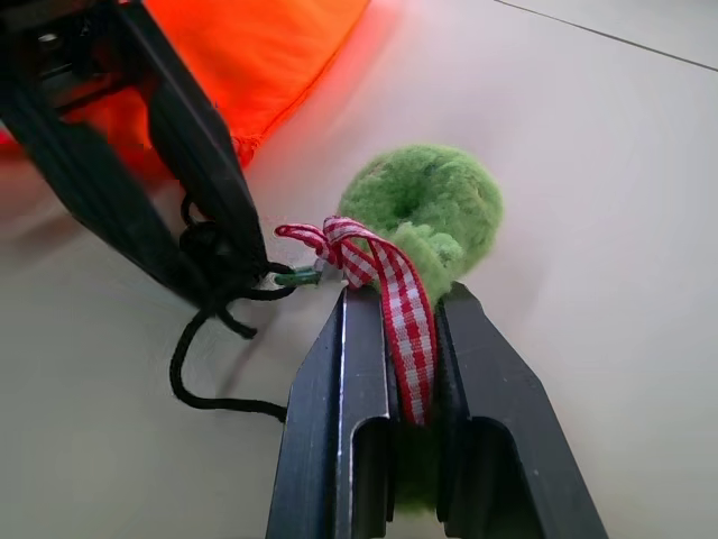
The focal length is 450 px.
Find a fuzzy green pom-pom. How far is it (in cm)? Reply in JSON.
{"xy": [433, 203], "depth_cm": 9.7}
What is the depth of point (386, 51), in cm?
20.2
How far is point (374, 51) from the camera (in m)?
0.202
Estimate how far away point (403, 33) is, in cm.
21.0
